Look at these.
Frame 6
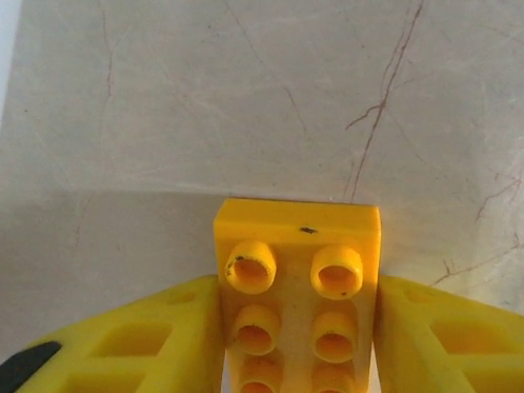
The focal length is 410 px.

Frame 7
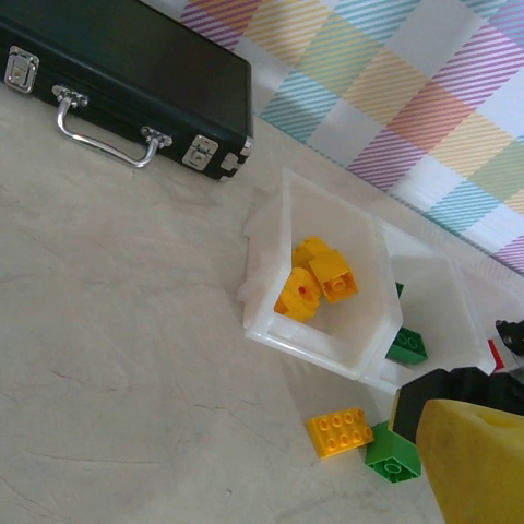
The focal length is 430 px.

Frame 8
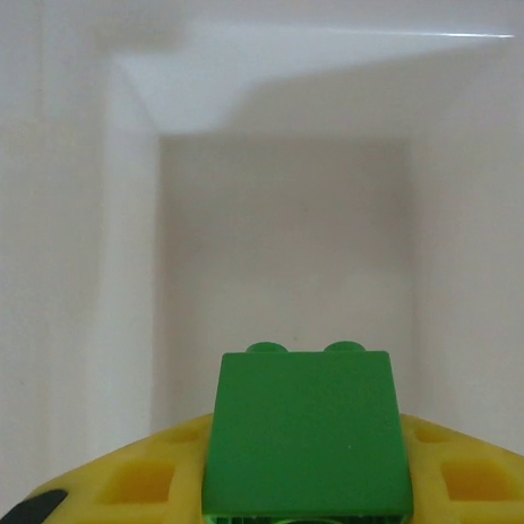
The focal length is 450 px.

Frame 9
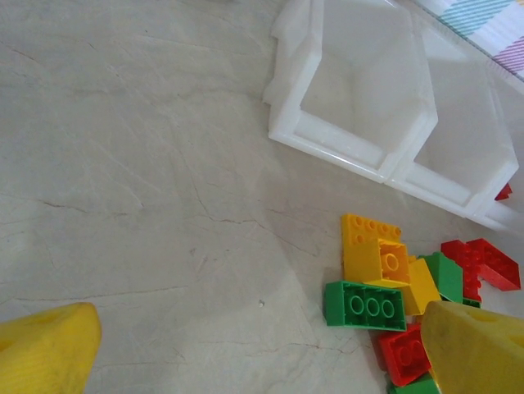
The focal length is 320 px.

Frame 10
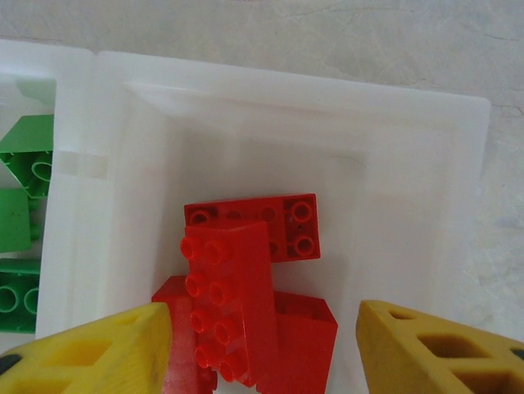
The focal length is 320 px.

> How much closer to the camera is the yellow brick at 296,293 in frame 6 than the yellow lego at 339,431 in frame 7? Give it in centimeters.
29.1 cm
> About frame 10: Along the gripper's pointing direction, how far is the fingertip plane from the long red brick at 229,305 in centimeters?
3.0 cm
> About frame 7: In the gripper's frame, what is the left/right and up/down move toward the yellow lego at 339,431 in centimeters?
Right: 12.2 cm, down: 22.2 cm
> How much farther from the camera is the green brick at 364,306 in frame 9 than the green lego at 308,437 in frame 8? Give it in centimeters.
16.9 cm
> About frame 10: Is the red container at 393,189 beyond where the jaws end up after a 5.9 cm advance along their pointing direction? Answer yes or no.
Yes
